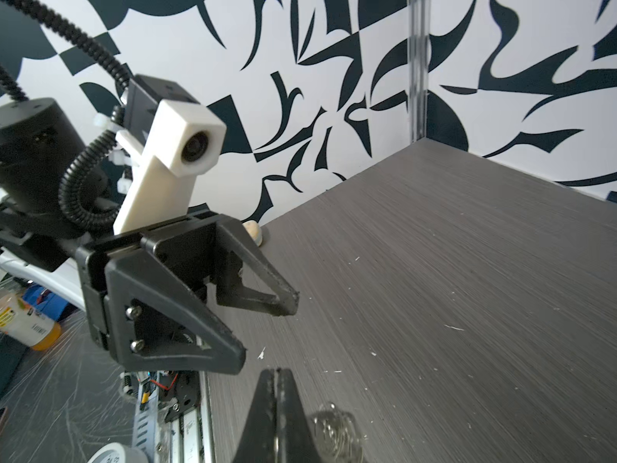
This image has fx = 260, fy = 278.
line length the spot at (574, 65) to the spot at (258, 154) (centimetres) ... 58.6
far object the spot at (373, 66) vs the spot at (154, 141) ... spot at (373, 66)
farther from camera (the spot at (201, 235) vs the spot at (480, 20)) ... spot at (480, 20)
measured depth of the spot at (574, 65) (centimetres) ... 47.8
